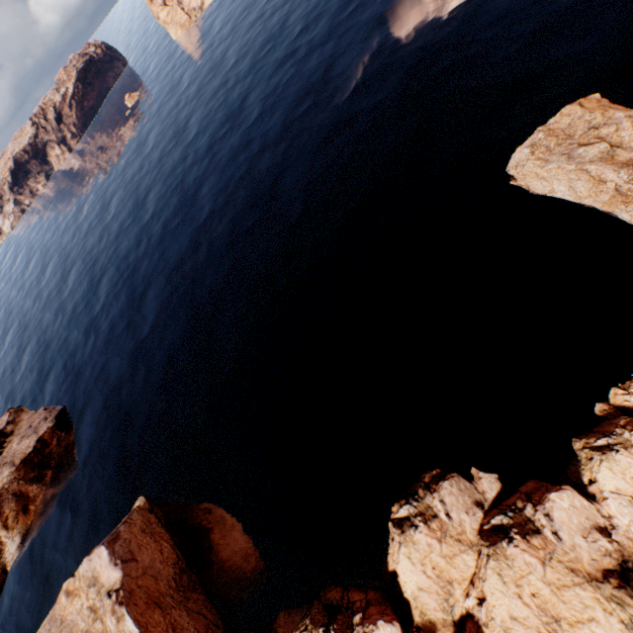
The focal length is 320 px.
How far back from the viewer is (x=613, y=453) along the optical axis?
15.4 meters

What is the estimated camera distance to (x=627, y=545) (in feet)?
46.4

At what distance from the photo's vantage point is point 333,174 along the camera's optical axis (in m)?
37.9

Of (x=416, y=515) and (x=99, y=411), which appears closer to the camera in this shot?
(x=416, y=515)

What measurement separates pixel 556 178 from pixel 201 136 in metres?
63.9

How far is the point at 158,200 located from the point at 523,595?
2898 inches

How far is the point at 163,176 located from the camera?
67.2 meters

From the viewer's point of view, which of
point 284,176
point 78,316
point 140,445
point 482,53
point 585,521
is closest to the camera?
point 585,521

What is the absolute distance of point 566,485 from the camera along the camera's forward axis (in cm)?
1608

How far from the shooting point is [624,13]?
26.1 metres

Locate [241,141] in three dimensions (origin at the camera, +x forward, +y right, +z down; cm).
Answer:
(5394, -1273, -2975)

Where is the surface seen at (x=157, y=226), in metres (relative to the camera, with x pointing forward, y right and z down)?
(59.12, -29.65, -16.72)

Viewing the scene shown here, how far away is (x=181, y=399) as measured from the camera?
37.3 m

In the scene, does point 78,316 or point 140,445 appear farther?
point 78,316

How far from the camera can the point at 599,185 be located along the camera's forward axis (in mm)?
21125

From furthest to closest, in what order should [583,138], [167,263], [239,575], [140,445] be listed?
[167,263], [140,445], [239,575], [583,138]

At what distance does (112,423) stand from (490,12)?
67047 millimetres

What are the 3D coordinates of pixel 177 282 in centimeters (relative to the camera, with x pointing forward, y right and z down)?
(4778, -2098, -515)

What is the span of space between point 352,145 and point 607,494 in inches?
1507

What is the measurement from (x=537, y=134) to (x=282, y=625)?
39626 mm

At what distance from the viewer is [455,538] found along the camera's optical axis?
1833cm

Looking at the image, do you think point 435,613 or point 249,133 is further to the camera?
point 249,133

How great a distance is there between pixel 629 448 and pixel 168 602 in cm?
3068
